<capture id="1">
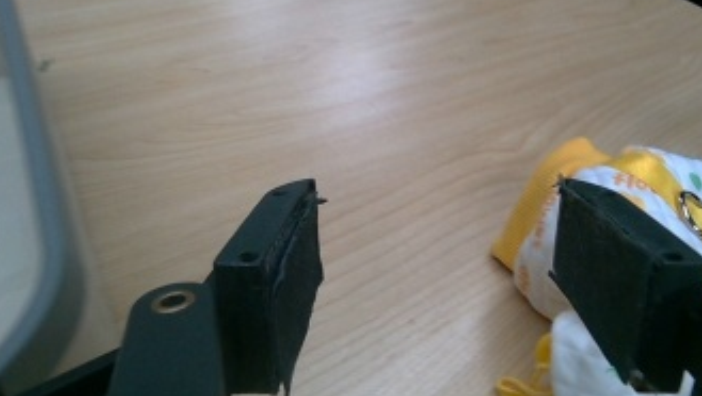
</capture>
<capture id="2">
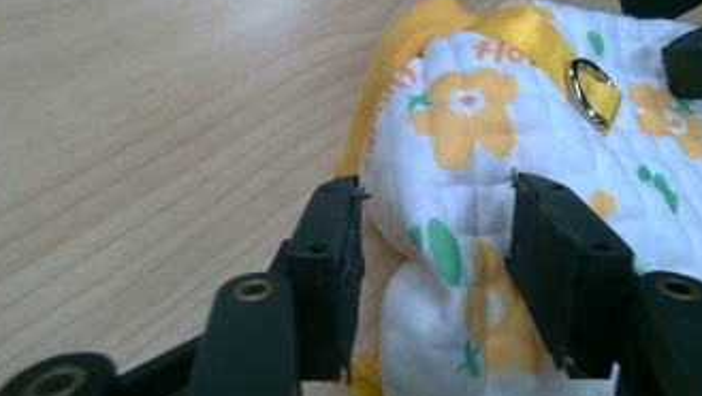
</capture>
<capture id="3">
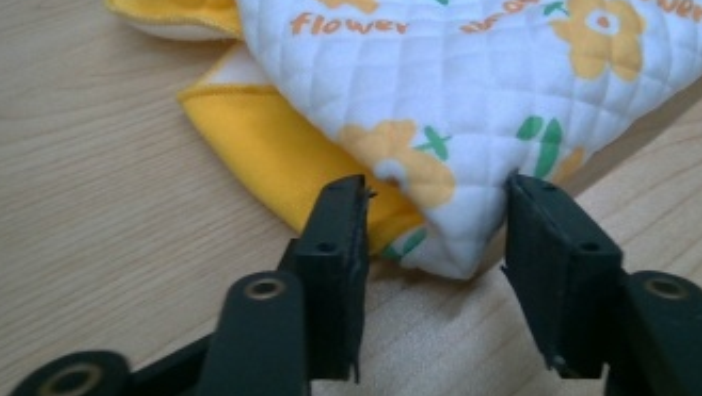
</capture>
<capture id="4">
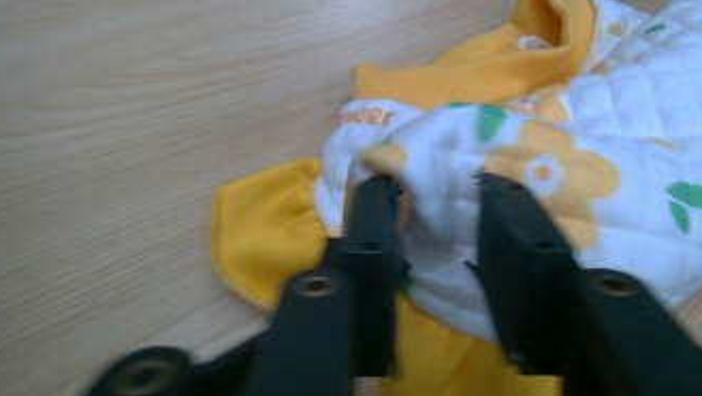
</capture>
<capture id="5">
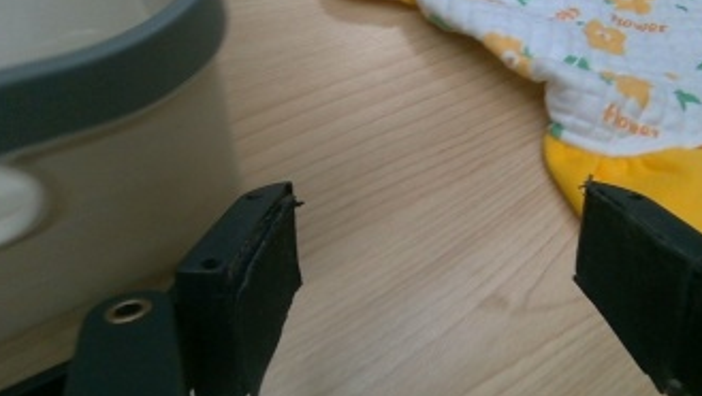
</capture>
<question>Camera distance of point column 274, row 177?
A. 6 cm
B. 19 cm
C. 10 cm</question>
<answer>B.</answer>
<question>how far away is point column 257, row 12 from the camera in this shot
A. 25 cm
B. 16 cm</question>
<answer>A.</answer>
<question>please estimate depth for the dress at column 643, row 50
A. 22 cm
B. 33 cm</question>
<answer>A.</answer>
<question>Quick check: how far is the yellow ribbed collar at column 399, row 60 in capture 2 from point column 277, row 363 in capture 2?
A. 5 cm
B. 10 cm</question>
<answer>B.</answer>
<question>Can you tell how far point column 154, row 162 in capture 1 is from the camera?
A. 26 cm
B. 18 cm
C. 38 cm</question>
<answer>A.</answer>
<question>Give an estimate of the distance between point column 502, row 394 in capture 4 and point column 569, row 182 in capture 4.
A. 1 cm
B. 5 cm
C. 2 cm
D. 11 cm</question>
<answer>B.</answer>
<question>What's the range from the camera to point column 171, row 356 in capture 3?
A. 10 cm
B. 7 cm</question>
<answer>B.</answer>
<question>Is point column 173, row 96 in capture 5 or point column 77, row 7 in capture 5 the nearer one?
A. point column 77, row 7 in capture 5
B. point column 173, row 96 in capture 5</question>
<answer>B.</answer>
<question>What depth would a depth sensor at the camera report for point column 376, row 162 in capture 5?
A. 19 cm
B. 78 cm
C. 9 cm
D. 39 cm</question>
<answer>A.</answer>
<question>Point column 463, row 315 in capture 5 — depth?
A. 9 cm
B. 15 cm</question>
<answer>B.</answer>
